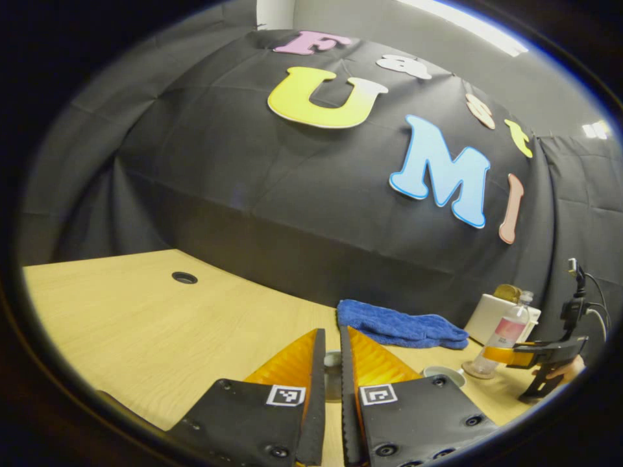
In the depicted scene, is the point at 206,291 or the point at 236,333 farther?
the point at 206,291

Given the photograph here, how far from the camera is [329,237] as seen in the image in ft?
1.707

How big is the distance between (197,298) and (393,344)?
40.5cm

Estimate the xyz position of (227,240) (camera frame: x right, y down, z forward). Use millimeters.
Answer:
(-225, 21, 522)

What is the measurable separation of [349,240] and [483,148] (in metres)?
0.689

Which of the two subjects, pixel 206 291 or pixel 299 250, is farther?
pixel 299 250

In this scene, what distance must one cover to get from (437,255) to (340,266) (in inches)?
11.67

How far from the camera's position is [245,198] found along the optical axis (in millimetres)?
512

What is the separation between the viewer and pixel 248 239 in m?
0.520

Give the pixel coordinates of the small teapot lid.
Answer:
(333,375)

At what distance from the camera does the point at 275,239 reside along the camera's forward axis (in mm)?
520

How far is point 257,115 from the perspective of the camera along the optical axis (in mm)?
499

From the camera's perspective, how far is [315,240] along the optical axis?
0.520 m

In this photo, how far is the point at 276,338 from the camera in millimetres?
284

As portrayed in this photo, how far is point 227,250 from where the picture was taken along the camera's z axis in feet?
1.724

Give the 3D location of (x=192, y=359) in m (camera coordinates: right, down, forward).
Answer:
(-0.141, 0.160, 0.165)

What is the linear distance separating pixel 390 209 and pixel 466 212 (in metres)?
0.279

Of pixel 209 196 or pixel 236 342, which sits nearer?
pixel 236 342

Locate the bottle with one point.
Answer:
[501, 337]
